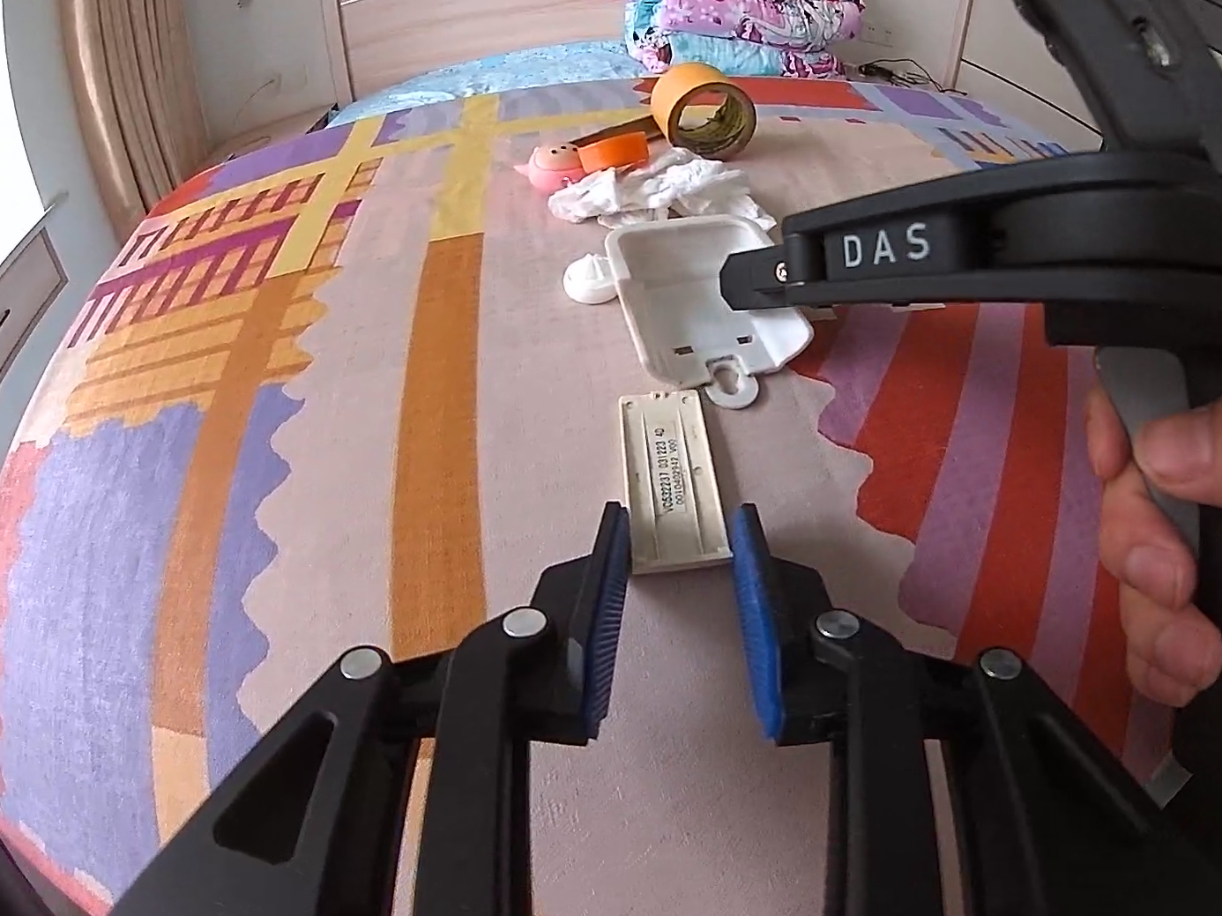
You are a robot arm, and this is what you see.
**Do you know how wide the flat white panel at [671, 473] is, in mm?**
24 millimetres.

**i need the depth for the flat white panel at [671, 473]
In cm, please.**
14.2 centimetres.

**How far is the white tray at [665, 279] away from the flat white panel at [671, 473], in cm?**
7.0 centimetres.

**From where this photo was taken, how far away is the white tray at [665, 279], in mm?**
180 millimetres.

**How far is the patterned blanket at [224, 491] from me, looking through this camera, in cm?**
12.5 centimetres.

